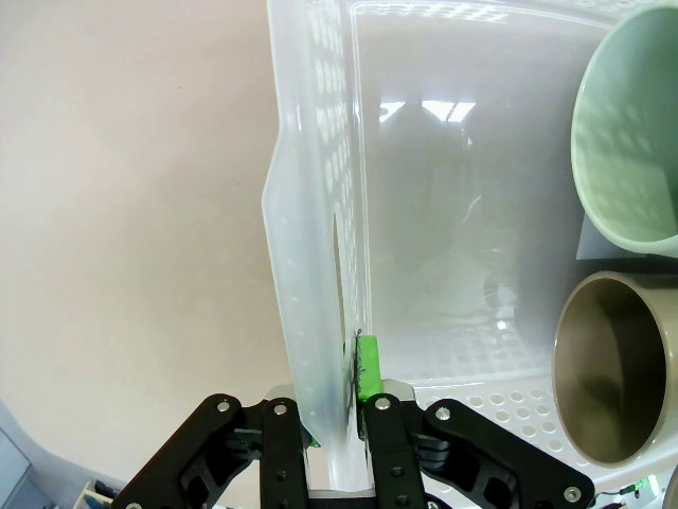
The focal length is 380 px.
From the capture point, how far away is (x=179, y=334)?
0.22 metres

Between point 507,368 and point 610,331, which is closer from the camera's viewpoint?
point 610,331

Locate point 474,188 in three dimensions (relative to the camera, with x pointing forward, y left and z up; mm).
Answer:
(162, -60, 32)

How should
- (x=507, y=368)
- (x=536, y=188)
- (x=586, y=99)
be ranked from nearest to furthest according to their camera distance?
(x=586, y=99) < (x=536, y=188) < (x=507, y=368)

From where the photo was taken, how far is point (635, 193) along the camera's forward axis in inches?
5.69

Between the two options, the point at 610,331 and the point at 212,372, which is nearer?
the point at 610,331

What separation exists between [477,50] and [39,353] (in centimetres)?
38.0

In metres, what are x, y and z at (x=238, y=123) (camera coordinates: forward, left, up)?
(0.160, 0.044, 0.060)

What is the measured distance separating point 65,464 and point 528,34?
62.0cm

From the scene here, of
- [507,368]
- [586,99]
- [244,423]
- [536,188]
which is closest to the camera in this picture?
[244,423]

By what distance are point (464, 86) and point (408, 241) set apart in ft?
0.24

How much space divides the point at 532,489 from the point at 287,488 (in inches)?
2.26

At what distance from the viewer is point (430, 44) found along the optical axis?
0.14 m

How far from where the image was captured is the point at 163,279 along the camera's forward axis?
0.20 metres

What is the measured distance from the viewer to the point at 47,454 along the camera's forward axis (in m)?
0.36

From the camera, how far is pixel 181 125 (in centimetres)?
16.2

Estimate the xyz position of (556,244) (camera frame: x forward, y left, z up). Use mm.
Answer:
(170, -109, 7)

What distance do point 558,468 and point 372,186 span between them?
13.0 centimetres

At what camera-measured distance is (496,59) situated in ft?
0.46

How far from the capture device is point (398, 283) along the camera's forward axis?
18.4 cm

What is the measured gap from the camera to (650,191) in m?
0.14

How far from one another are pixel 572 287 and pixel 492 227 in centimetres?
6.4
